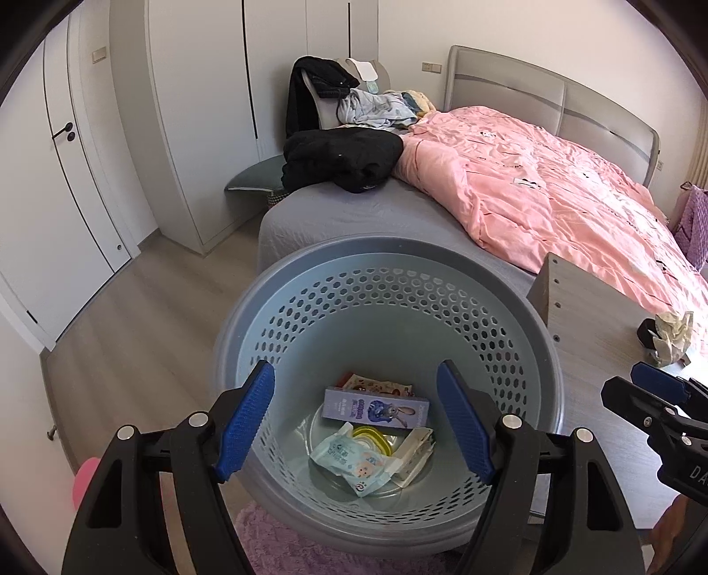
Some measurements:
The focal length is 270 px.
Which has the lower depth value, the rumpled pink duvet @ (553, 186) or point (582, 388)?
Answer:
Point (582, 388).
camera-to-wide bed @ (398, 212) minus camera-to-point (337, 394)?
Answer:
About 21.9 centimeters.
